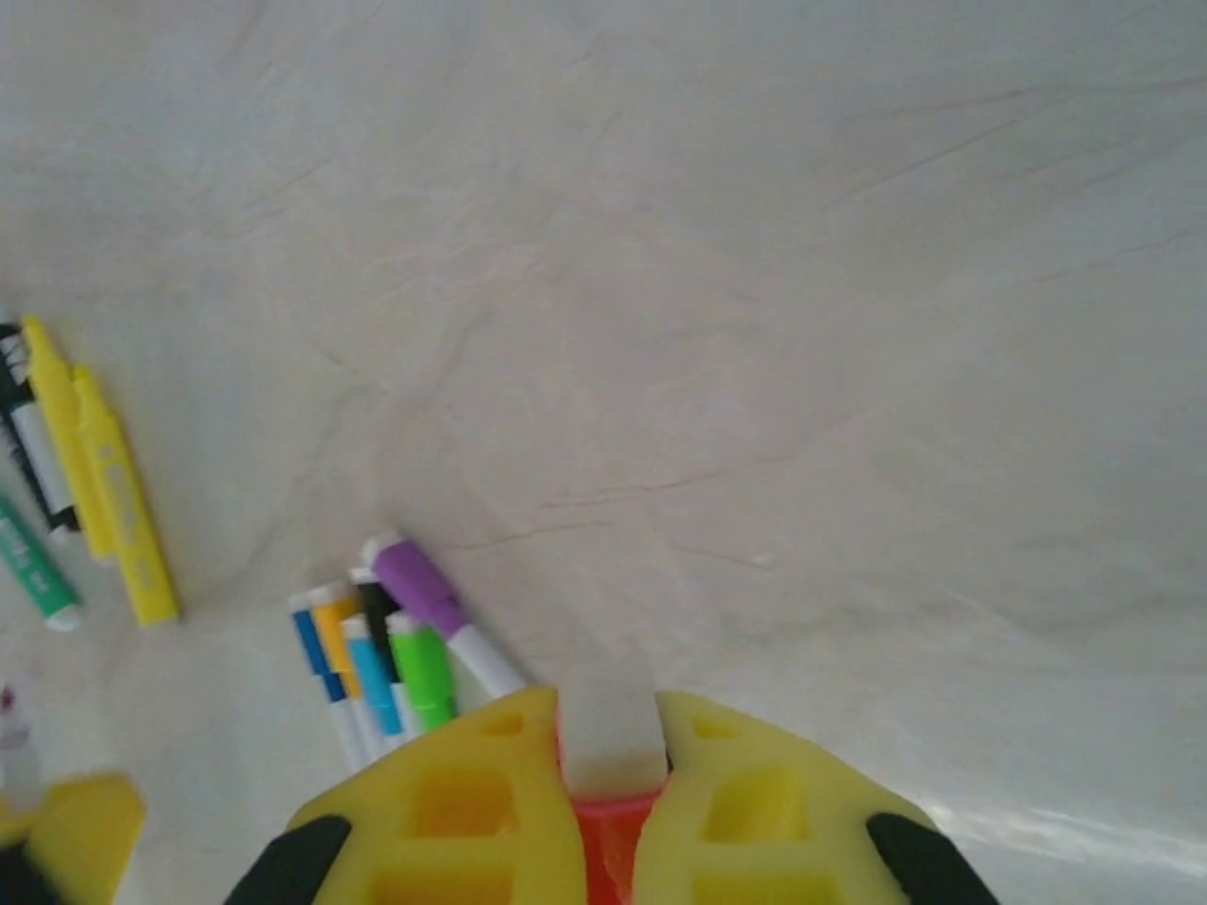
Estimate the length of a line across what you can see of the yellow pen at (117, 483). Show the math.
True span ~ 12.0 cm
Edge pixels: (81, 365), (160, 621)
Apparent span = sqrt((160 - 81)**2 + (621 - 365)**2) = 268 px
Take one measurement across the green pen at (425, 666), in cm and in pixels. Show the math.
True span ~ 1.5 cm
Edge pixels: (401, 675), (446, 660)
Apparent span = sqrt((446 - 401)**2 + (675 - 660)**2) = 47 px
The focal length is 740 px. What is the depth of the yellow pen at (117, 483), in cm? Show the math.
Depth = focal length * true span / apparent span = 740 * 12.0 / 268 = 33.1 cm
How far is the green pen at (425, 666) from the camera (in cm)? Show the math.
Depth = focal length * true span / apparent span = 740 * 1.5 / 47 = 23.6 cm
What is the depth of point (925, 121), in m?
0.141
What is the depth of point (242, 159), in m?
0.251
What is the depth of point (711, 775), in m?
0.069
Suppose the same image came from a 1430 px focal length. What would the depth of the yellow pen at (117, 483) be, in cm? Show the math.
Depth = focal length * true span / apparent span = 1430 * 12.0 / 268 = 64.0 cm
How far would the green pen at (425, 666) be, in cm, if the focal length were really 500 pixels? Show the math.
Depth = focal length * true span / apparent span = 500 * 1.5 / 47 = 16.0 cm
